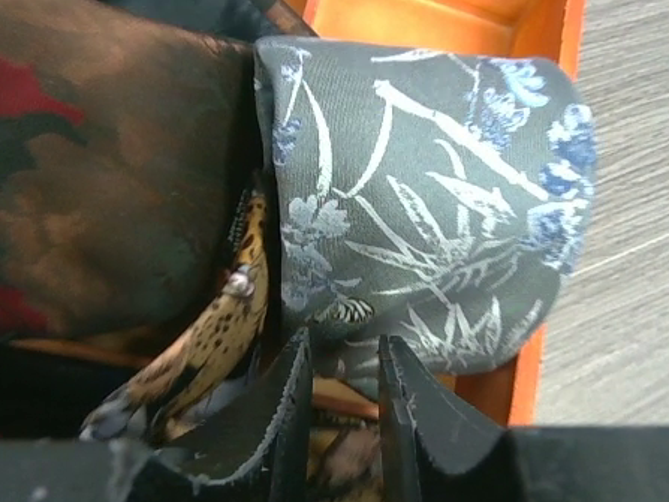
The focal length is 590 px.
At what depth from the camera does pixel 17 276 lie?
110mm

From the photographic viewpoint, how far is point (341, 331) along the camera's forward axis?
14.1 centimetres

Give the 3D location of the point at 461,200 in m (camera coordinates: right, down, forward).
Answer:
(0.026, -0.010, 0.119)

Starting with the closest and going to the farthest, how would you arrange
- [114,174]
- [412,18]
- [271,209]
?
[114,174] → [271,209] → [412,18]

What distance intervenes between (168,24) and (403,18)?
0.463 ft

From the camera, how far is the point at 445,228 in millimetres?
120

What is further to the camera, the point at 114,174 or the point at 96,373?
the point at 96,373

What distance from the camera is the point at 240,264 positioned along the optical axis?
0.131m

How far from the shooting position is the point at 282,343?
0.476ft

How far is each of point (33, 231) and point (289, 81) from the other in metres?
0.055

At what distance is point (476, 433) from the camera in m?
0.081

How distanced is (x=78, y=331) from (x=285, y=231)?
48 mm

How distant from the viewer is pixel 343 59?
0.386 ft

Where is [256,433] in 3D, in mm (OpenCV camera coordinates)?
(-11, 26, 83)

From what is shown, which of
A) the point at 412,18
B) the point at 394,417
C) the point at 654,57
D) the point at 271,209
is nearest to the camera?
the point at 394,417

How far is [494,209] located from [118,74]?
0.251ft

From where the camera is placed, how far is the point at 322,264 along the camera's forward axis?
125 millimetres

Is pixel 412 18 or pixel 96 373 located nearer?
pixel 96 373

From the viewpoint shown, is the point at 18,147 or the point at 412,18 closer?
the point at 18,147

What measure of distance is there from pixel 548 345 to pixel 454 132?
0.130 meters

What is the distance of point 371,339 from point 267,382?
44mm

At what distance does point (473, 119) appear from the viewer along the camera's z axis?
120 mm

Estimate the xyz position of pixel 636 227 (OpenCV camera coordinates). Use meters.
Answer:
(0.126, -0.010, 0.238)
